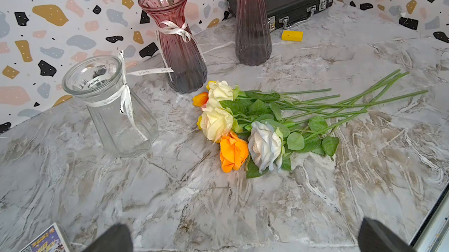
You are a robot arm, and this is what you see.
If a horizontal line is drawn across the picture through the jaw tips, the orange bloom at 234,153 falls above it.
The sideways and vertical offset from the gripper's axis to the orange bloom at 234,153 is 20 mm to the left and 188 mm down.
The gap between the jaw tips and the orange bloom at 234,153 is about 339 mm.
